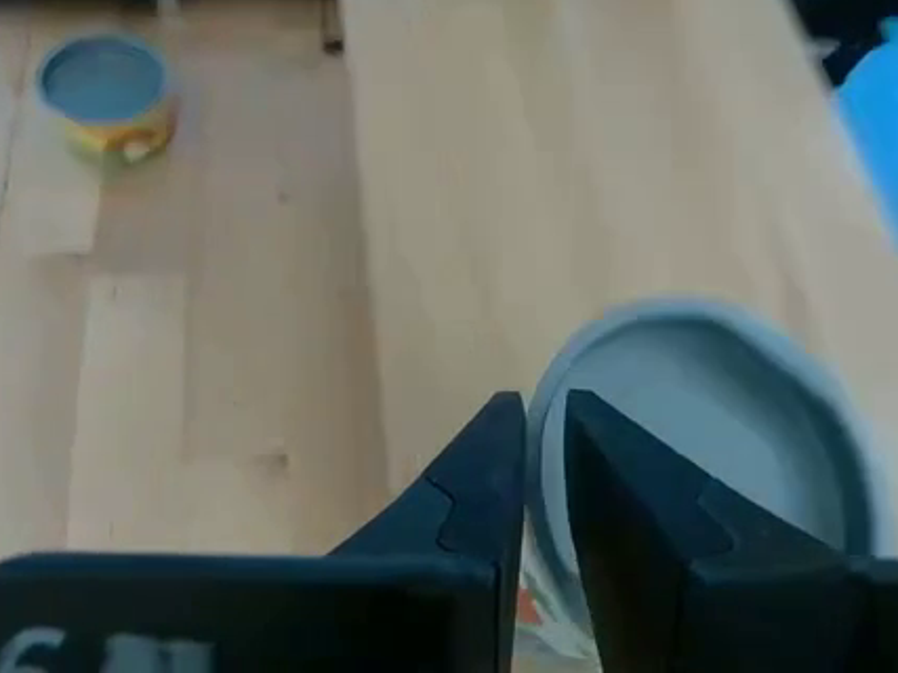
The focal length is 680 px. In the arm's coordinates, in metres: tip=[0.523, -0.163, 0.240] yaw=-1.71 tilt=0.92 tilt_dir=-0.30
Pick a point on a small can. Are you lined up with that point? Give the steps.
Small can: at (101, 76)
Going straight down, the gripper lands at: (394, 613)
Gap right in the image ≈ -0.179 m
Gap up in the image ≈ 0.253 m
Image right, in the arm's axes = (cos(yaw), sin(yaw)) = (cos(-1.71), sin(-1.71)) = (-0.139, -0.990)
Image up, in the arm's axes = (-sin(yaw), cos(yaw)) = (0.990, -0.139)
Move = gap right × image right + gap up × image up = -0.179 × (-0.139, -0.990) + 0.253 × (0.990, -0.139) = (0.275, 0.142) m
Goal = tip + move = (0.523, -0.163) + (0.275, 0.142) = (0.798, -0.021) m
Distance to move = √(0.275² + 0.142²) = 0.309 m
Lined up (within 0.02 m)? 0.309 ≥ 0.02, so no
